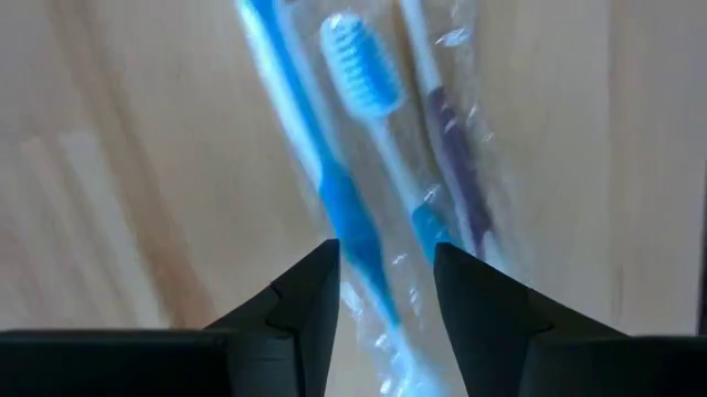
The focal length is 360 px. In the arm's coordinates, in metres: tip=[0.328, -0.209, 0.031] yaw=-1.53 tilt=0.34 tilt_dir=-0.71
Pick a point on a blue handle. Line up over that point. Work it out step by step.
Blue handle: at (352, 210)
Where the gripper would land: (377, 254)
Error right in the image: about -0.008 m
Error up in the image: about 0.015 m
Image right, in the arm's axes = (cos(yaw), sin(yaw)) = (cos(-1.53), sin(-1.53)) = (0.041, -0.999)
Image up, in the arm's axes = (-sin(yaw), cos(yaw)) = (0.999, 0.041)
Move = error right * image right + error up * image up = -0.008 * (0.041, -0.999) + 0.015 * (0.999, 0.041) = (0.015, 0.009) m
Goal = tip + move = (0.328, -0.209) + (0.015, 0.009) = (0.343, -0.200) m
Length of the move = sqrt(0.015^2 + 0.009^2) = 0.017 m
Lined up before moving (within 0.02 m)? 0.017 < 0.02, so yes
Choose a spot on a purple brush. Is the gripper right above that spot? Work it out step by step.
Purple brush: at (453, 131)
Where the gripper would land: (377, 254)
Error right in the image: about 0.026 m
Error up in the image: about 0.042 m
Image right, in the arm's axes = (cos(yaw), sin(yaw)) = (cos(-1.53), sin(-1.53)) = (0.041, -0.999)
Image up, in the arm's axes = (-sin(yaw), cos(yaw)) = (0.999, 0.041)
Move = error right * image right + error up * image up = 0.026 * (0.041, -0.999) + 0.042 * (0.999, 0.041) = (0.043, -0.024) m
Goal = tip + move = (0.328, -0.209) + (0.043, -0.024) = (0.371, -0.233) m
Length of the move = sqrt(0.043^2 + (-0.024)^2) = 0.049 m
Lined up (within 0.02 m)? 0.049 >= 0.02, so no
